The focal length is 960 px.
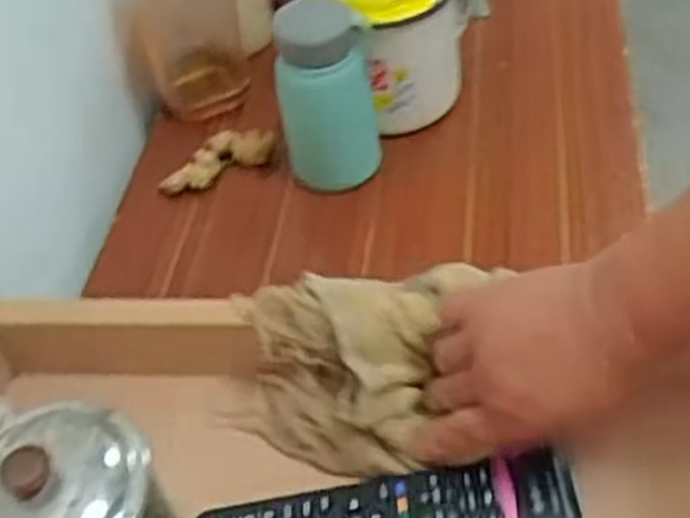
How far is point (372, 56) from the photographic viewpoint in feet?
2.423

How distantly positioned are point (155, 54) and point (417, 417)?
0.468 meters

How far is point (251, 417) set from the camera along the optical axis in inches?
23.42

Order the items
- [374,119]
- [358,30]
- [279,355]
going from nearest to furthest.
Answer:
[279,355], [358,30], [374,119]

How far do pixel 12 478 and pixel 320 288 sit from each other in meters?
0.179

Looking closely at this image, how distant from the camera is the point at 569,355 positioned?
1.487 ft

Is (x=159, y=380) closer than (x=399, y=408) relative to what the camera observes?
No

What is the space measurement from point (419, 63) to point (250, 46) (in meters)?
0.226

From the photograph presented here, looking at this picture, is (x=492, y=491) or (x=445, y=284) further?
(x=445, y=284)

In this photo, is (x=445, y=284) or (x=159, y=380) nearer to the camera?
(x=445, y=284)

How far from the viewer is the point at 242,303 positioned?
0.566 m

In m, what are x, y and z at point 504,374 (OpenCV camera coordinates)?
(0.078, 0.055, 0.474)

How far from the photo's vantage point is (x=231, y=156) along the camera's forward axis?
802 mm

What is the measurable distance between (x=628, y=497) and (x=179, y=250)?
42.7cm

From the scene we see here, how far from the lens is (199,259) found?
80.5 cm

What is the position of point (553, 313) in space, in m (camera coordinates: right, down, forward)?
(0.100, 0.025, 0.459)

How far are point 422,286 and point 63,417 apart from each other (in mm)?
203

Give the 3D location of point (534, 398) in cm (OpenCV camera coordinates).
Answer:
(9.0, 6.5, 46.4)

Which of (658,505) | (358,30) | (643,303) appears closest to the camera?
(643,303)

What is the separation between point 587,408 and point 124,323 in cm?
27.4

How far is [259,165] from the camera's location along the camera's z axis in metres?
0.811

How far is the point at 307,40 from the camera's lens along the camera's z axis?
67.6 centimetres

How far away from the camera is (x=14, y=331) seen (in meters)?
0.591
